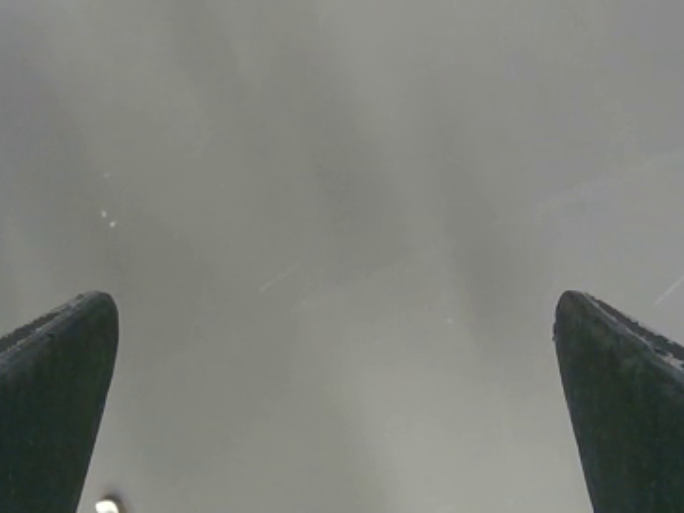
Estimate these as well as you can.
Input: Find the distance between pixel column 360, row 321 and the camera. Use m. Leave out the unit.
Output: 0.269
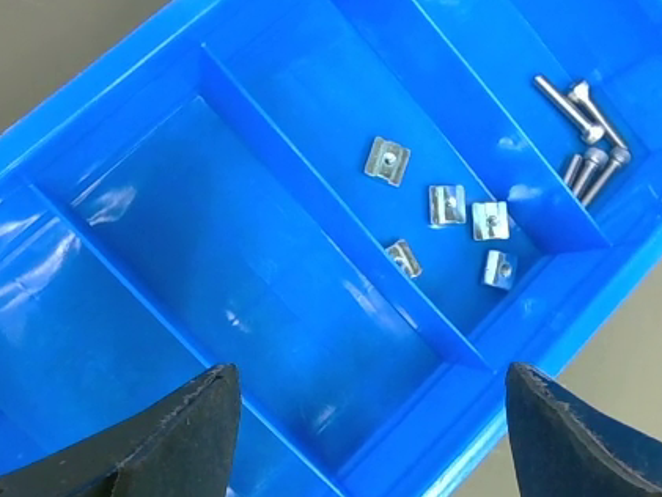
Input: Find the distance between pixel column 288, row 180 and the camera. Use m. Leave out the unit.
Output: 0.288
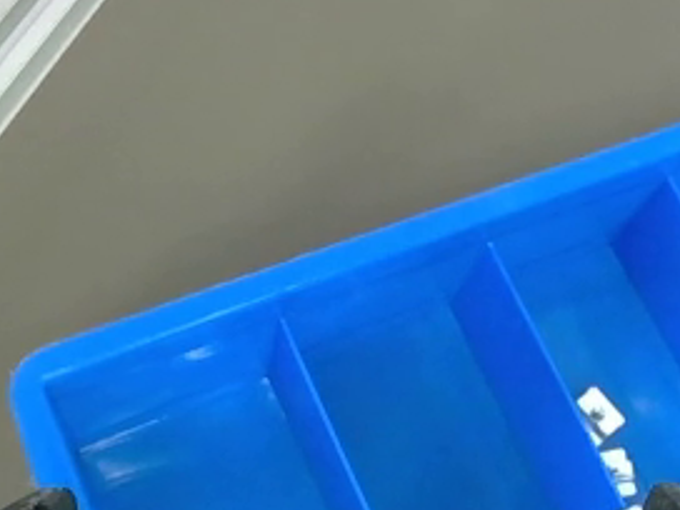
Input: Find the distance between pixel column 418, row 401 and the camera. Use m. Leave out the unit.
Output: 0.390
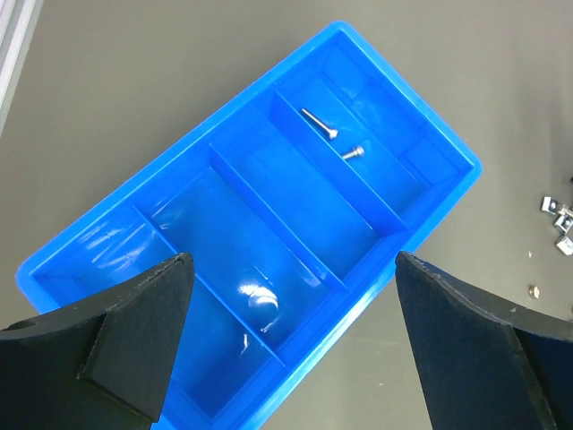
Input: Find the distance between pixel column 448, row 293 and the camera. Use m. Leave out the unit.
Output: 0.097
